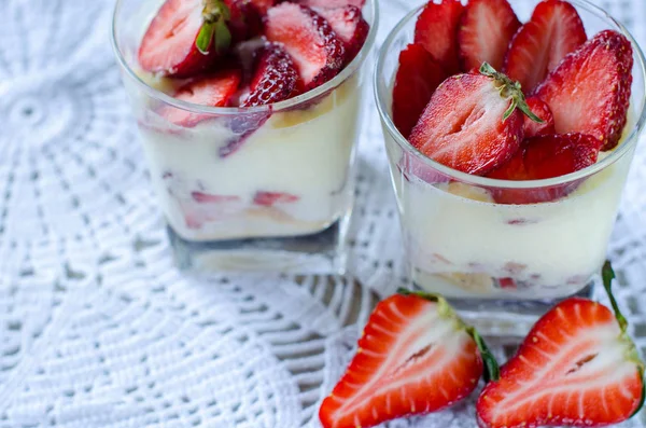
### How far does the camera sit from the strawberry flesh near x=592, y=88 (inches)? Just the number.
15.3

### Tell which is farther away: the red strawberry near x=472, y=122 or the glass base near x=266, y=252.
glass base

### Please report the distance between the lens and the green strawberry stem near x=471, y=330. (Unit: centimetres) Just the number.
41.7

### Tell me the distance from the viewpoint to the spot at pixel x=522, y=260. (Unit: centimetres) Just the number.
40.6

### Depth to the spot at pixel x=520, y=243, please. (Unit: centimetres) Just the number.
39.8

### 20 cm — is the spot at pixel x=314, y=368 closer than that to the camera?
no

